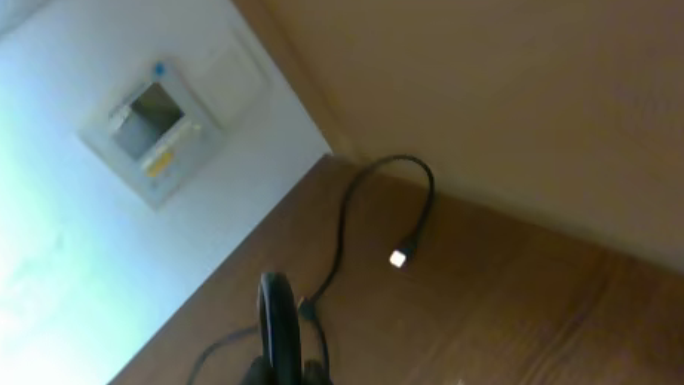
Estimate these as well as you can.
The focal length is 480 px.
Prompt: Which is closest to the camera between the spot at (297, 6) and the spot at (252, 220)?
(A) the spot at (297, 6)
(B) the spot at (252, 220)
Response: A

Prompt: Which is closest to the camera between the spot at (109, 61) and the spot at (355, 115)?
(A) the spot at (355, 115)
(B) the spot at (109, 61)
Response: B

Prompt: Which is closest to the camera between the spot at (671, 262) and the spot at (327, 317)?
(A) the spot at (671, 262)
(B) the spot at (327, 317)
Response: A

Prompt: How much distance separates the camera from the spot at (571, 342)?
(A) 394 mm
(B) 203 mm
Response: A

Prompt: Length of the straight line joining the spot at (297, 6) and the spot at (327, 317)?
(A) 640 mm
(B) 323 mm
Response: B

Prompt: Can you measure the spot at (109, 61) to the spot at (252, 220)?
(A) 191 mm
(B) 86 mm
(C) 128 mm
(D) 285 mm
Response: D

